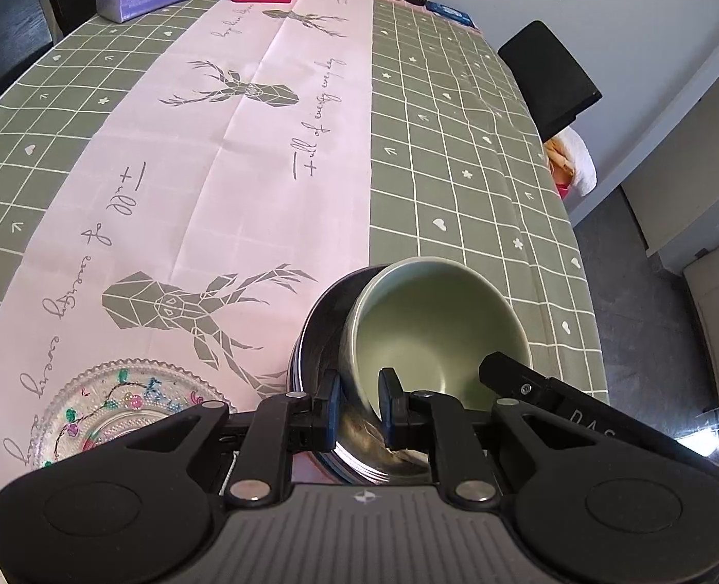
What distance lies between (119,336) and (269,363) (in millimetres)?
111

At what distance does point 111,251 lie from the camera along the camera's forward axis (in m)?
0.256

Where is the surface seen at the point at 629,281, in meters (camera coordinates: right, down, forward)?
(1.508, -0.055, 1.764)

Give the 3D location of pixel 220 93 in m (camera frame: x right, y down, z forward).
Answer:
(-0.161, -0.228, 0.380)

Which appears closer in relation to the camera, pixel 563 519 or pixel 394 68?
pixel 563 519

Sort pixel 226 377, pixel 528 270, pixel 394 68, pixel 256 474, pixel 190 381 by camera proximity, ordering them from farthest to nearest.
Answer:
pixel 394 68, pixel 528 270, pixel 226 377, pixel 190 381, pixel 256 474

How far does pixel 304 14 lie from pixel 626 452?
739mm

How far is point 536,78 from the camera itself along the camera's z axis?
64.2cm

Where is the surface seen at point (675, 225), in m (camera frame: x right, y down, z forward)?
(1.998, -0.415, 1.790)

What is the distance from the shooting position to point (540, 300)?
372 mm

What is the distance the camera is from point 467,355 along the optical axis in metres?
0.193

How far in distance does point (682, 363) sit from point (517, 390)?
2.374 m

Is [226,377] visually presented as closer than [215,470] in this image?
No

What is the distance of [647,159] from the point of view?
2037 mm

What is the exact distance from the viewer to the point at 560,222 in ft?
1.506

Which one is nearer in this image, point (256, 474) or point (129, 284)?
point (256, 474)

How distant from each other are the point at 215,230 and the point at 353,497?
0.276 m

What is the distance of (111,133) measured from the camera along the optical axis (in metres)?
0.308

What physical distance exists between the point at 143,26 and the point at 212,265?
468mm

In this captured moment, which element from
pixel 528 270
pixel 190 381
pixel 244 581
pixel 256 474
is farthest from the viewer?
pixel 528 270

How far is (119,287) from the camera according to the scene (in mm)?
245

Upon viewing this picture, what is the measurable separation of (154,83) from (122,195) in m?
0.186

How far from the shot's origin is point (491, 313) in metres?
0.185
